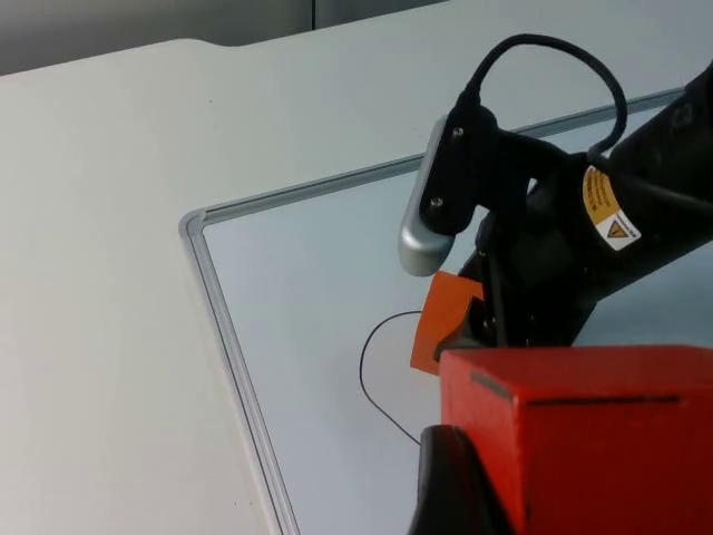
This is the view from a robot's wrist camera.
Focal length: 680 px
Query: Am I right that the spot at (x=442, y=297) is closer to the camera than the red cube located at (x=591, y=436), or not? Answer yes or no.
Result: no
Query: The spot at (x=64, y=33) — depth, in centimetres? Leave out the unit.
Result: 68.2
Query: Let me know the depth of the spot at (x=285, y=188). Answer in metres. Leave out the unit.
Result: 0.574
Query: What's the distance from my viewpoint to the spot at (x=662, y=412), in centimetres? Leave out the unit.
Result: 8.9
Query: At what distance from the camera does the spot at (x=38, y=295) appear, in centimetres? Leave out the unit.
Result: 51.0
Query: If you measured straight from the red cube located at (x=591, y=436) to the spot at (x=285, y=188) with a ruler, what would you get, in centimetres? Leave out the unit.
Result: 50.3
